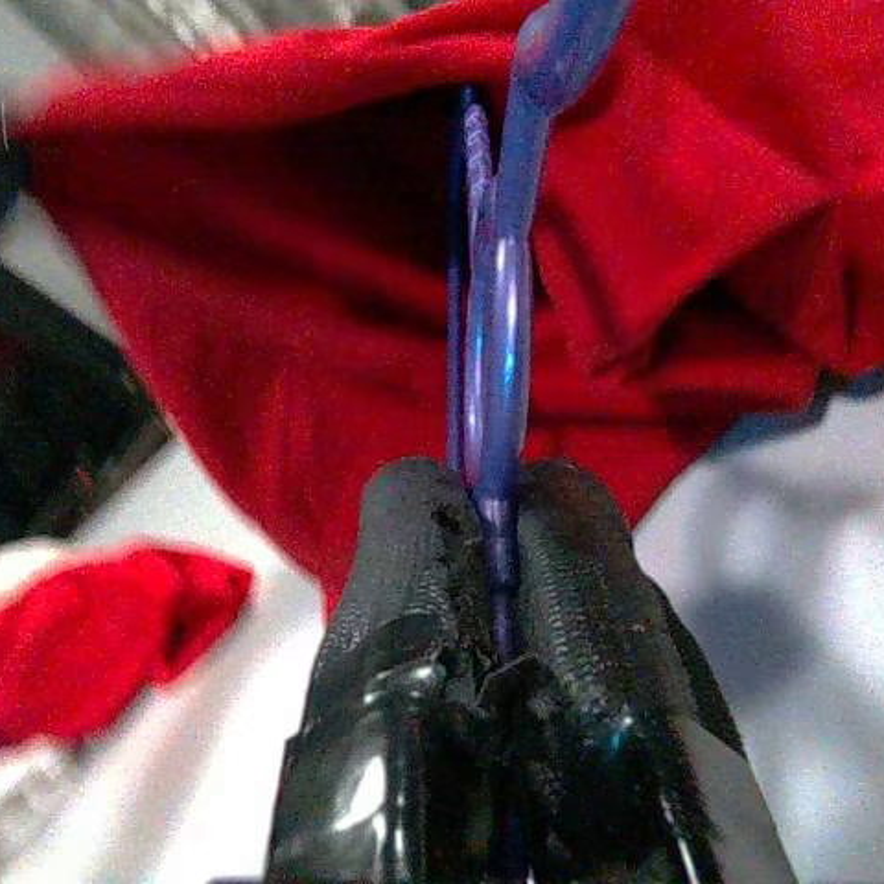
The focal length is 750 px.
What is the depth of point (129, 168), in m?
0.18
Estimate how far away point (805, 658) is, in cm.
15.3
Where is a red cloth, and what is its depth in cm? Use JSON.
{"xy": [52, 663], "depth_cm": 44.4}
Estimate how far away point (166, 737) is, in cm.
37.9
